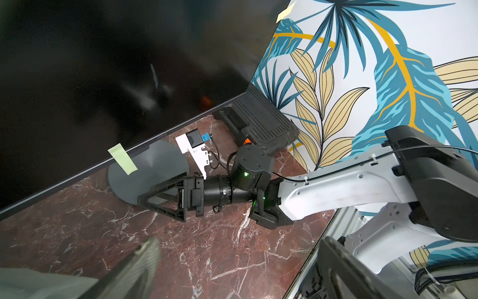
Exercise: find the lateral displacement from the fingertips to the pale yellow sticky note seen at (117,151). In inches, please. Just the number. Count left as positive. 7.8
Along the gripper's axis, how far is the pale yellow sticky note seen at (117,151) ahead of the jaws, in inches? Just the number. 7.0
